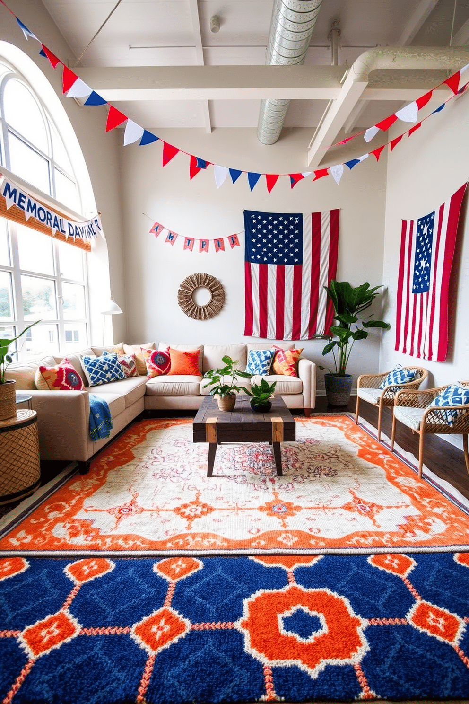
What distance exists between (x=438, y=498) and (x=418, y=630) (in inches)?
44.4

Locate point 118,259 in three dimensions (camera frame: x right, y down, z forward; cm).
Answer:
(-163, -131, 493)

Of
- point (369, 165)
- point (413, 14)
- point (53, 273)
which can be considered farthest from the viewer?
point (369, 165)

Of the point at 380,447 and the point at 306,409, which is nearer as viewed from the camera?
the point at 380,447

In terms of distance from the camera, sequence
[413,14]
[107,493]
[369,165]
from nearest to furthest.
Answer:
[107,493] < [413,14] < [369,165]

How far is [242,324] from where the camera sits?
16.8 ft

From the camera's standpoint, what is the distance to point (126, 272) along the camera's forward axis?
5.13 metres

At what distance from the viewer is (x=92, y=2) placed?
293 centimetres

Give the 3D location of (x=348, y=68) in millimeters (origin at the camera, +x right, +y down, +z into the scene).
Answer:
(1022, -2532, 3119)

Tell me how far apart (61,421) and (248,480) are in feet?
4.73

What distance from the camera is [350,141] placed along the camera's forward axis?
4.85 metres

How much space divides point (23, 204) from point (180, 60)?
7.41 ft

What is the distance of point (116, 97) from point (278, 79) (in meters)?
1.54

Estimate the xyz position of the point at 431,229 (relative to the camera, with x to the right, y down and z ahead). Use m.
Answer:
(2.05, -1.27, 3.63)

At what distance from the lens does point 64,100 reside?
3559mm

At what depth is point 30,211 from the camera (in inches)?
118

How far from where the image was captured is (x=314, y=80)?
10.3 feet

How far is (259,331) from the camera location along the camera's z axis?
16.7ft

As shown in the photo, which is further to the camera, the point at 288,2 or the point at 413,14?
the point at 413,14

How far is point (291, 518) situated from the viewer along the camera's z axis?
204 centimetres

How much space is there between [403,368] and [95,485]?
121 inches

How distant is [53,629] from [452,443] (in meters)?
3.29
